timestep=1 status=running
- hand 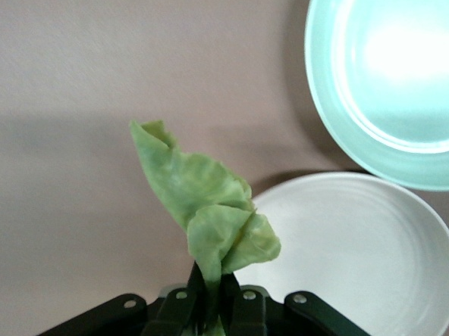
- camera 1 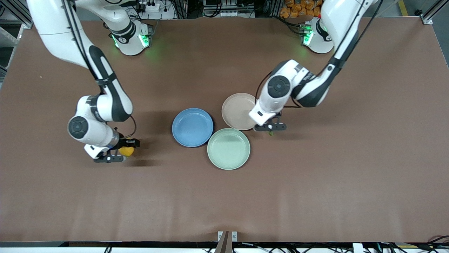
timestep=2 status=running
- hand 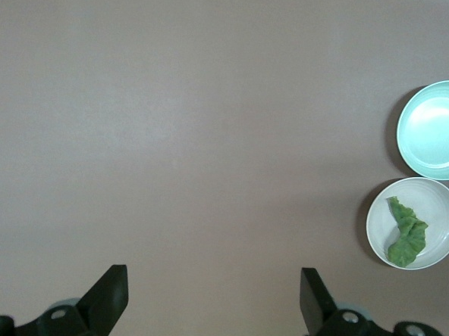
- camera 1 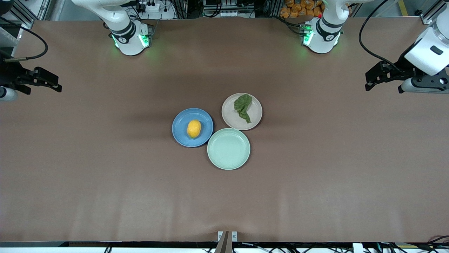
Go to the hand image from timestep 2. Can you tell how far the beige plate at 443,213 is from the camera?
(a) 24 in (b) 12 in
(a)
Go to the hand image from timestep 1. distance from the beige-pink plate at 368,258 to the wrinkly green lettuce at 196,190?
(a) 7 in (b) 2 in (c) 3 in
(a)
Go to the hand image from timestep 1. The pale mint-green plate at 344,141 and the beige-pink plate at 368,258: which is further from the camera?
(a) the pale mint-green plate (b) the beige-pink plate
(b)
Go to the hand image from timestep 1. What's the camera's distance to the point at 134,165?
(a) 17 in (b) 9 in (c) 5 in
(b)
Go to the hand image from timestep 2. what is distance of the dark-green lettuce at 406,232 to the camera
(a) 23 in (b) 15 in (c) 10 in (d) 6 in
(a)
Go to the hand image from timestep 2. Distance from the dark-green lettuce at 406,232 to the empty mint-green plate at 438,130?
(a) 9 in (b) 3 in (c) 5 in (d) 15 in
(a)
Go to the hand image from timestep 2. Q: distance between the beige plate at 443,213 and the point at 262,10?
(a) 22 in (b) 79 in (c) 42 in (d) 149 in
(a)
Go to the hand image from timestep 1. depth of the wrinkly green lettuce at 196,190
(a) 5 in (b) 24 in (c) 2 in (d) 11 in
(a)
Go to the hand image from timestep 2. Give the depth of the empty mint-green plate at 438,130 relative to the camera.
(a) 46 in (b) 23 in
(b)
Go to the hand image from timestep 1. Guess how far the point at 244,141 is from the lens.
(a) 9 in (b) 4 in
(a)
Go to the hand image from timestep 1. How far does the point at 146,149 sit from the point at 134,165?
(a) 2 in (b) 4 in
(b)
